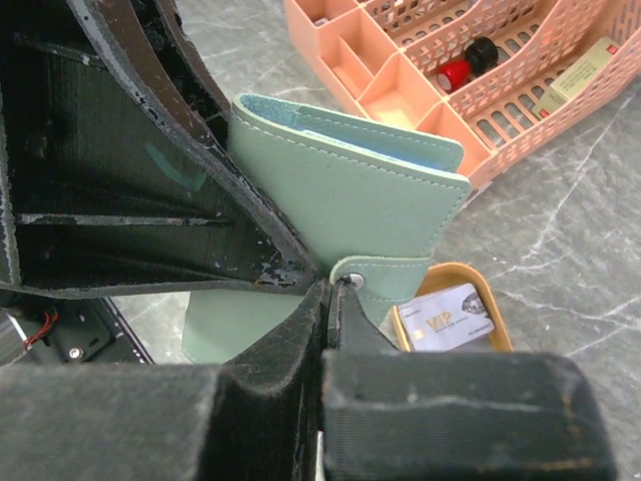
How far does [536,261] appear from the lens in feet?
1.594

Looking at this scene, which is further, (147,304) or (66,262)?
(147,304)

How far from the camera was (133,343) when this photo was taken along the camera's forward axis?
0.487 meters

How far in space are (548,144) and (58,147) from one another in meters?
0.564

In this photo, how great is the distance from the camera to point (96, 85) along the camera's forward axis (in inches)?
3.88

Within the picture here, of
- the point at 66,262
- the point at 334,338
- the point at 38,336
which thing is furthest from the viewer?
the point at 38,336

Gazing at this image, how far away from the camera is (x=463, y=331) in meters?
0.438

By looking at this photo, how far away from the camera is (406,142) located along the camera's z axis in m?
0.131

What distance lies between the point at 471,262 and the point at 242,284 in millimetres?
405

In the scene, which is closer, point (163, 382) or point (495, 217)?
point (163, 382)

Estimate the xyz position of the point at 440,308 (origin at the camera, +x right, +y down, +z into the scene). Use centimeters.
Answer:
(12.6, 7.1, 44.7)

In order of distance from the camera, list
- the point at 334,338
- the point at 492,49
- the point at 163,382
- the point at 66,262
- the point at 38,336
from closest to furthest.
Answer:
the point at 163,382
the point at 334,338
the point at 66,262
the point at 38,336
the point at 492,49

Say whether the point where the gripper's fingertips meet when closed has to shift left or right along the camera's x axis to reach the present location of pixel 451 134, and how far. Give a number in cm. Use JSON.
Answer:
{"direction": "right", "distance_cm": 14.4}

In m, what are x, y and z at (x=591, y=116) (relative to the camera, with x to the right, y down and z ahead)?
(0.357, -0.163, 0.545)

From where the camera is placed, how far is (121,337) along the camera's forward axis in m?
0.486

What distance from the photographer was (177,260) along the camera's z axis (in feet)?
0.432

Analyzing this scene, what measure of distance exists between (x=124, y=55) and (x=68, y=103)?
0.023 meters

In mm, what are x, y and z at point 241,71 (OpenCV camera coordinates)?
(-106, -229, 597)

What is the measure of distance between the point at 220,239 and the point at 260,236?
0.012 metres

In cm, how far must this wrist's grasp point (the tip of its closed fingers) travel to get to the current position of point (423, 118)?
37.3

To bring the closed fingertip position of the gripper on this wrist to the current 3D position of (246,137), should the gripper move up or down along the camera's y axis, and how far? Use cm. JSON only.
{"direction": "up", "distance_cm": 4.5}

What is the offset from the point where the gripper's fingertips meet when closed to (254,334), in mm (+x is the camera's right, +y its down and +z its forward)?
(-28, 16, 9)

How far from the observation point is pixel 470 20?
510 mm

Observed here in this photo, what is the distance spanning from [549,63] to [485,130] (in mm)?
128

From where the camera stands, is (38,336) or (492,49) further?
(492,49)

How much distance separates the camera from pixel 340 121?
0.418 ft
